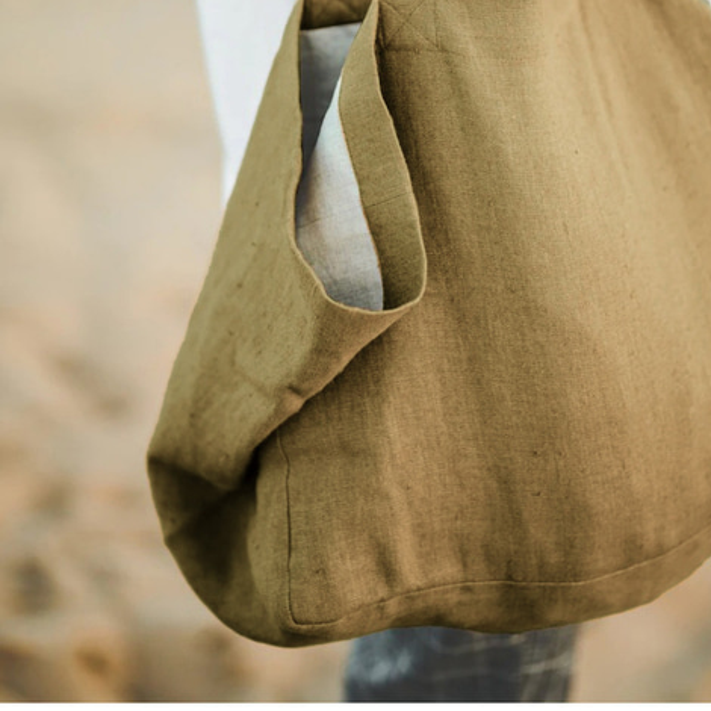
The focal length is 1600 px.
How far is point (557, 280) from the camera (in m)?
0.924
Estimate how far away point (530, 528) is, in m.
0.943
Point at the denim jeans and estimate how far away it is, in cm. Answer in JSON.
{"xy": [459, 667], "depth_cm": 118.5}
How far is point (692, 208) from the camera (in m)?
1.033
